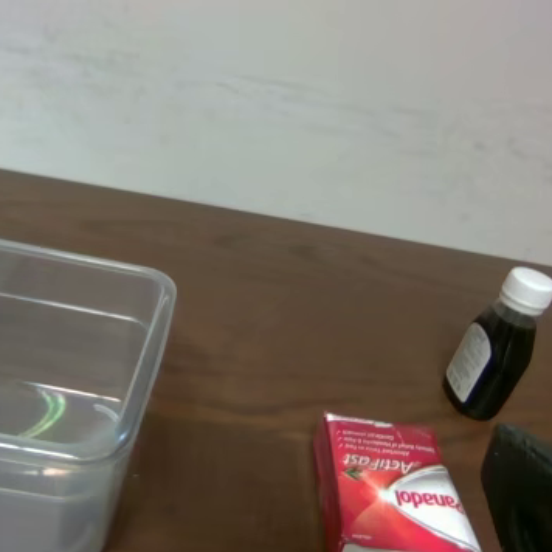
1. In the picture, is moving to the white cap at 529,286 from the centre a move towards or away from the right edge?
towards
2. Is the red ActiFast box at 391,509 neither left of the centre nor in the exact middle of the photo?
yes
